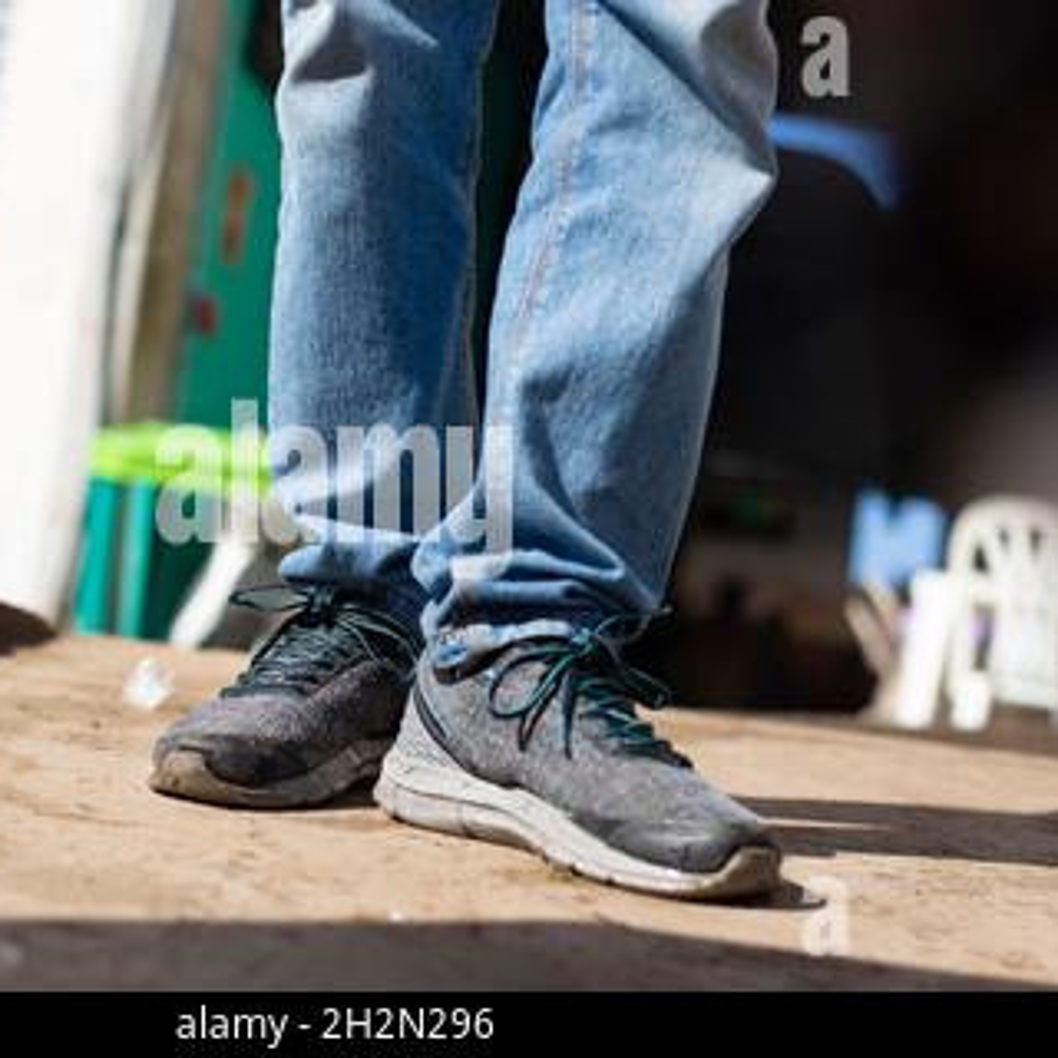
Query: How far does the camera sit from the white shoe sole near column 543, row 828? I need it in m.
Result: 1.79 metres
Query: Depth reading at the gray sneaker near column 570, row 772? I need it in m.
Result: 1.79 metres
